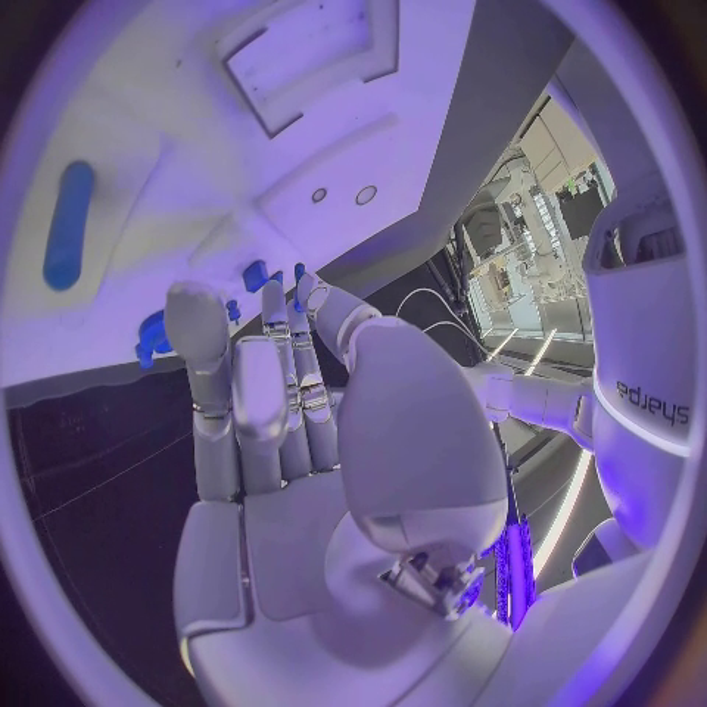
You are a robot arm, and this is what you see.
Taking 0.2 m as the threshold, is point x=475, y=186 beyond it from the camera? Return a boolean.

true

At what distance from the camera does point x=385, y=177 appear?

0.153 m

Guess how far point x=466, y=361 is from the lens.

0.661 m

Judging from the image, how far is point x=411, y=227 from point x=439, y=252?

0.467 m

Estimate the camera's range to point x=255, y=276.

0.165 m

